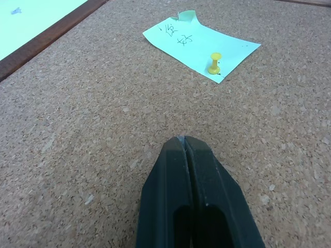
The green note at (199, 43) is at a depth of 15.6 centimetres.
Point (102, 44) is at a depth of 16.2 centimetres.
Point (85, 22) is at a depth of 18.5 centimetres.
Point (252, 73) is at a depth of 13.4 centimetres.
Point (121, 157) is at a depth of 10.2 centimetres.
